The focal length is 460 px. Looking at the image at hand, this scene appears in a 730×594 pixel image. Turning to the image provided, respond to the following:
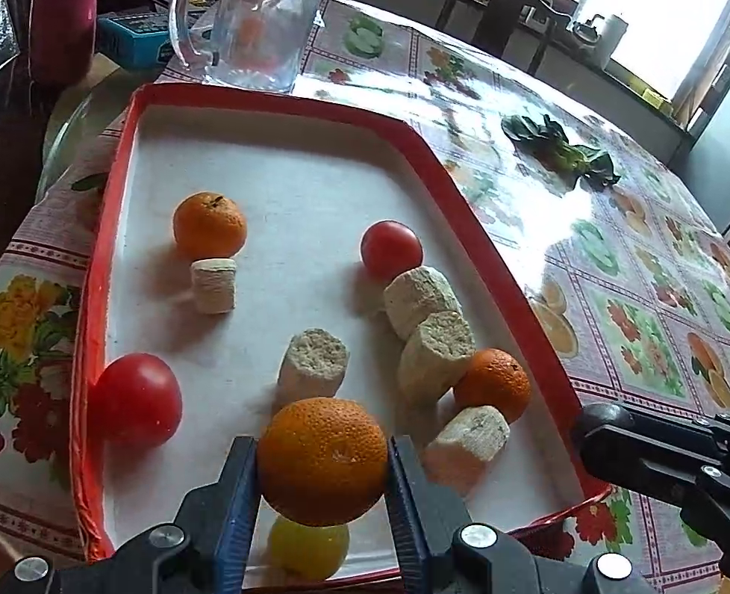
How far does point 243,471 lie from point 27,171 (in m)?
0.295

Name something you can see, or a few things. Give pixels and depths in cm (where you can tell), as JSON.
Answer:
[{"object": "glass mug", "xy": [262, 12]}, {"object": "red-rimmed white tray", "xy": [125, 154]}, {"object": "yellow-green fruit", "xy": [308, 547], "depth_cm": 12.2}, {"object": "red flask", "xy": [63, 15], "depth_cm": 30.3}]

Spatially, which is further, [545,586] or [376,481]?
[376,481]

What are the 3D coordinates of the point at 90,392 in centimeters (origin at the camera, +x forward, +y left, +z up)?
(12.4, 8.6, -2.9)

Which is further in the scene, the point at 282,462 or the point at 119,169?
the point at 119,169

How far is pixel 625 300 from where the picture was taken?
1.183 feet

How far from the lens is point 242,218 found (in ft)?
0.682

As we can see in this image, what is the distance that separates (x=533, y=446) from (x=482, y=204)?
21.7cm

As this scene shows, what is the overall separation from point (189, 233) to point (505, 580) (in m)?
0.184

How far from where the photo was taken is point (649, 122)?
1598mm

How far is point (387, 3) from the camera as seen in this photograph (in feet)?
4.659

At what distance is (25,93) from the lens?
328 millimetres

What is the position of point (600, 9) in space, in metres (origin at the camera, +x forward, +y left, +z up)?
(1.432, -0.987, 1.181)

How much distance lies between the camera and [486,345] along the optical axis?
0.799 ft

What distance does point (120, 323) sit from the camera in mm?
173

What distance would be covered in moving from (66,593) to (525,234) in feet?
1.212

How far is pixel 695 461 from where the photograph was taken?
118mm

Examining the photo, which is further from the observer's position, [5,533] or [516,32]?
[516,32]
